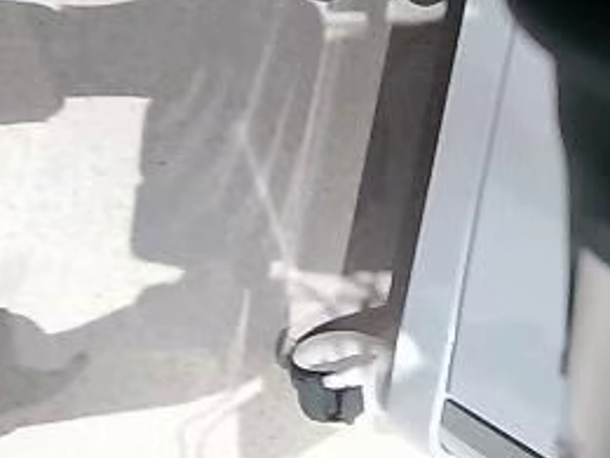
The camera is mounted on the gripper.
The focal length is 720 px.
### how far away is the surface at <174, 376> from the surface at <12, 273>
Answer in mm. Answer in JSON.
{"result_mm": 190}

### Depth estimate for the surface at <113, 29>, please. Answer in mm. Answer in JSON.
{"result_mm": 689}

### From where this photo was taken, how far away is the surface at <423, 412>, in mm? Answer in JSON.
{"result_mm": 648}

### What's the camera's distance to the surface at <12, 273>, in mm? Answer in JSON.
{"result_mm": 694}

### Work out which of the surface at <360, 229> and the surface at <24, 104> is closer to the camera. Answer in JSON.
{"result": "surface at <24, 104>"}

### How far off is the surface at <174, 376> from whoever took this picture, in mm? Answer in JSON.
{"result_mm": 769}

